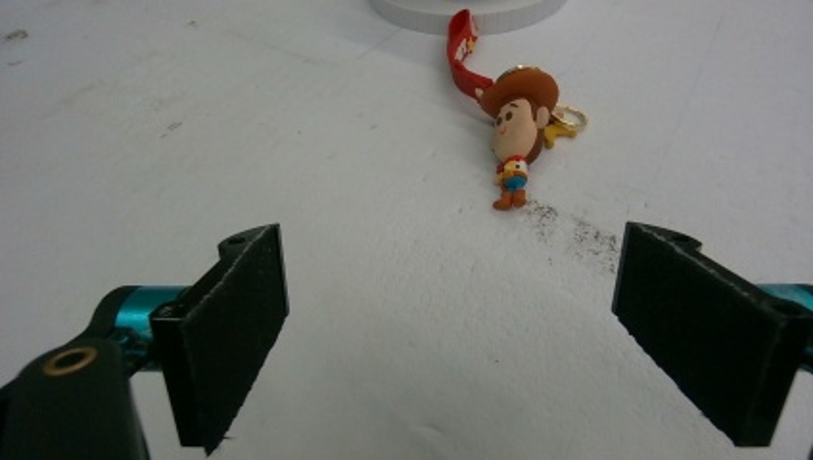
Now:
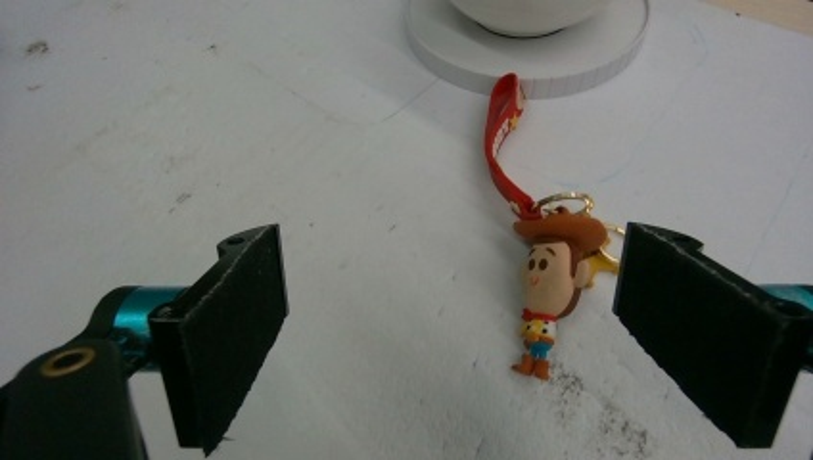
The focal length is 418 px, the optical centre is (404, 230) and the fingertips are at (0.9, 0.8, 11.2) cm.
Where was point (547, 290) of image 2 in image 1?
[514, 134]
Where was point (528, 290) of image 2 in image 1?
[498, 140]
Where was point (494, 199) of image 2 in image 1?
[461, 99]
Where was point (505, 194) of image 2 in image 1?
[470, 89]
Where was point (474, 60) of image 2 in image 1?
[430, 8]
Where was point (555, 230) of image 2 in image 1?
[514, 88]
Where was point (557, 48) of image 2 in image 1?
out of view
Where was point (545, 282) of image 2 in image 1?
[512, 128]
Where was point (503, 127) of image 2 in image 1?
[462, 46]
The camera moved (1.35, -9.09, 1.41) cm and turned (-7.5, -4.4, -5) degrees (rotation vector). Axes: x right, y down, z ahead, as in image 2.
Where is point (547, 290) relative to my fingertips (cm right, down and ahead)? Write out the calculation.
Same point in image 1: (514, 134)
Lens distortion: small
With the camera's turn undone = (514, 134) rotated by (7.5, 4.4, 5) degrees = (565, 83)
Disparity in y = 83 - 290 = -207 px
Pixels from centre = 83 - 230 = -147 px
Depth = (focal length × move down - pixels from centre × move ahead) / disparity = (418 × (-9.09) - (-147) × 1.41) / (-207) = (-3799.62 - (-207.27)) / (-207) = -3592.35 / (-207) = 17.4 cm
Right of the camera = (x - centre x) × depth / focal length = (547 - 404) × 17.4 / 418 = 6.0 cm
Down from the camera = (y - centre y) × depth / focal length = (290 - 230) × 17.4 / 418 = 2.5 cm
Offset = (right, down, depth) - fingertips = (6.0, 2.5, 17.4) - (0.9, 0.8, 11.2) = (5.1, 1.7, 6.2) cm
Would closing now pinch that exact spot? no
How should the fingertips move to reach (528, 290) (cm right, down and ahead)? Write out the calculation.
Same point in image 1: (498, 140)
Lens distortion: small
With the camera's turn undone = (498, 140) rotated by (7.5, 4.4, 5) degrees = (547, 89)
Disparity in y = 89 - 290 = -201 px
Pixels from centre = 89 - 230 = -141 px
Depth = (focal length × move down - pixels from centre × move ahead) / disparity = (418 × (-9.09) - (-141) × 1.41) / (-201) = (-3799.62 - (-198.81)) / (-201) = -3600.81 / (-201) = 17.9 cm
Right of the camera = (x - centre x) × depth / focal length = (528 - 404) × 17.9 / 418 = 5.3 cm
Down from the camera = (y - centre y) × depth / focal length = (290 - 230) × 17.9 / 418 = 2.6 cm
Offset = (right, down, depth) - fingertips = (5.3, 2.6, 17.9) - (0.9, 0.8, 11.2) = (4.4, 1.8, 6.7) cm
Would closing now pinch that exact spot? no
